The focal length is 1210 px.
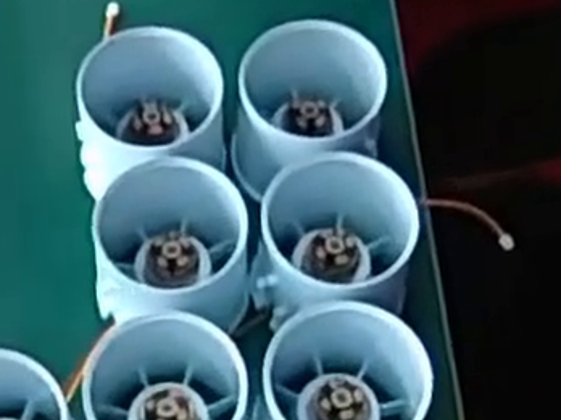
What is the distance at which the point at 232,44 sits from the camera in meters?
0.534

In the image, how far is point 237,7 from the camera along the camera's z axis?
0.526 meters

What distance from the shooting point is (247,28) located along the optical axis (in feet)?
1.736

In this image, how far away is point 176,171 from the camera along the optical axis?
41.9 centimetres

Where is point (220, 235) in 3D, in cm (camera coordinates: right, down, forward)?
(-2.2, 0.9, 44.1)

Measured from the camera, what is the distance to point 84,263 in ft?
1.639

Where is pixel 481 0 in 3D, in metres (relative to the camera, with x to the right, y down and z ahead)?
(0.141, -0.149, 0.895)

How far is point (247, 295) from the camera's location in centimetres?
43.8

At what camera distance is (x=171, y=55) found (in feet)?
1.452

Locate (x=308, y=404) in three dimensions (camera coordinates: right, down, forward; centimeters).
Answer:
(0.9, 6.5, 40.5)

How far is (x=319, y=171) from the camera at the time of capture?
42.4 centimetres

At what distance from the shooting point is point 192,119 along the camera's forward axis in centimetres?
46.9
